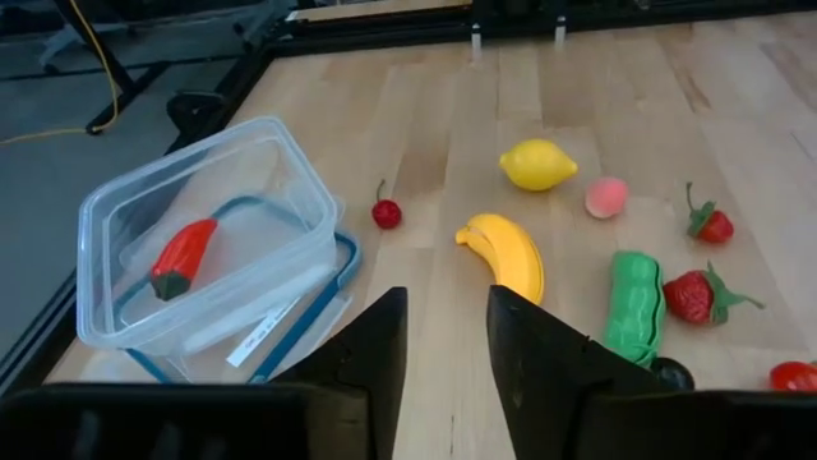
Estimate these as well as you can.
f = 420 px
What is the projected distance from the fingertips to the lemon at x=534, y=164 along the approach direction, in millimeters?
Looks like 241 millimeters.
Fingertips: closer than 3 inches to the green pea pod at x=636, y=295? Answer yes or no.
No.
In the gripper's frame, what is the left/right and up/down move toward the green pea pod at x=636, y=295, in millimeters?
Shift 130 millimeters to the right and 69 millimeters down.
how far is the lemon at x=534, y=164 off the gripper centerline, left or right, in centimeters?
Should be 9 centimeters to the right.
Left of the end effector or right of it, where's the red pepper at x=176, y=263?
left
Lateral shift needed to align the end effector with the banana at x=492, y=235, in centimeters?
Approximately 5 centimeters to the right.
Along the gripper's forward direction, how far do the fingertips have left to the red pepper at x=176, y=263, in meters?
0.20 meters.
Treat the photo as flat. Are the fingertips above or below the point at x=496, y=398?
The fingertips appear above the point at x=496, y=398 in the photo.
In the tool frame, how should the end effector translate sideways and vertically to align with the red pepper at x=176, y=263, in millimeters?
The in-plane displacement from the gripper axis to the red pepper at x=176, y=263 amounts to 196 millimeters to the left and 77 millimeters down.
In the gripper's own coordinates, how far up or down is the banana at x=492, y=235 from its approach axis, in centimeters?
The gripper's vertical error to the banana at x=492, y=235, expressed in its own frame, is 5 centimeters down.
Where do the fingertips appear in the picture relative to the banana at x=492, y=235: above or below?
In the picture, the fingertips are below the banana at x=492, y=235.
